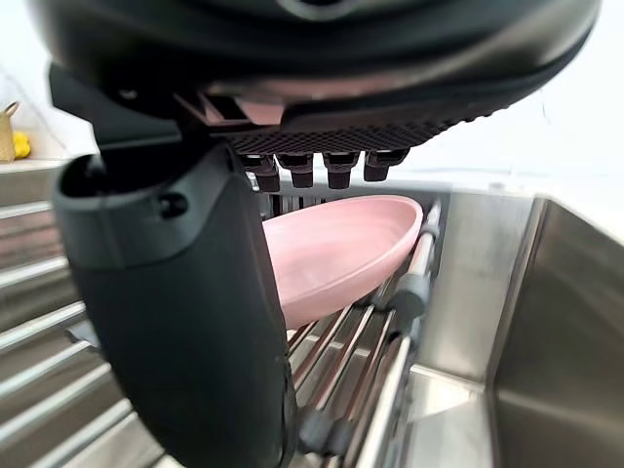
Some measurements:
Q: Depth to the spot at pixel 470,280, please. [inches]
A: 10.0 inches.
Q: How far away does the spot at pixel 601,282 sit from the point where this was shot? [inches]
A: 5.9 inches.
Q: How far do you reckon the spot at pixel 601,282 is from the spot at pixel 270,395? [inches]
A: 6.9 inches.
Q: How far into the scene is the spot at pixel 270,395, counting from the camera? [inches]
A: 2.8 inches.
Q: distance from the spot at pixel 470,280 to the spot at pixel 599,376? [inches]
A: 4.5 inches.
